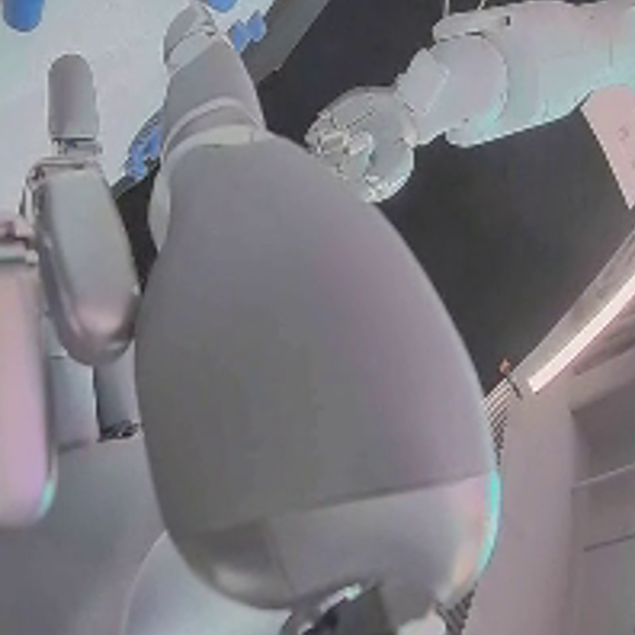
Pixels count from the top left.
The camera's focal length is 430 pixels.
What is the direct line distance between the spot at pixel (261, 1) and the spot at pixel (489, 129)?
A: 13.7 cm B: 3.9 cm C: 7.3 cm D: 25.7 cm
D: 25.7 cm
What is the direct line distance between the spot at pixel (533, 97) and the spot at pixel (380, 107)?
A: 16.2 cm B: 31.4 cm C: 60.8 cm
A: 16.2 cm
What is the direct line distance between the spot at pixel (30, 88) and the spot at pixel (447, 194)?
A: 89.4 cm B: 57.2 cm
A: 89.4 cm
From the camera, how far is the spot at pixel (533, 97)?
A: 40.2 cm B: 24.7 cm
A: 40.2 cm
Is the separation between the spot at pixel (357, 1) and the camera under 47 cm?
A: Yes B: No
B: No
